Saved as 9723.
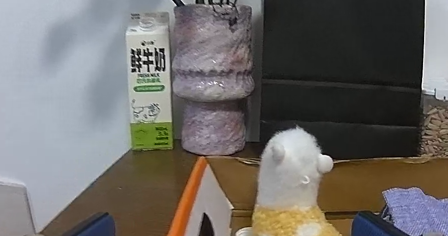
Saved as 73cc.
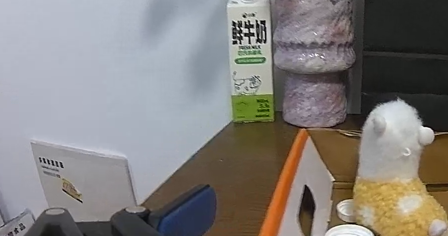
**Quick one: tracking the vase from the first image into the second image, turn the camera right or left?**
right

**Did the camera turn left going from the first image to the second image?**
yes

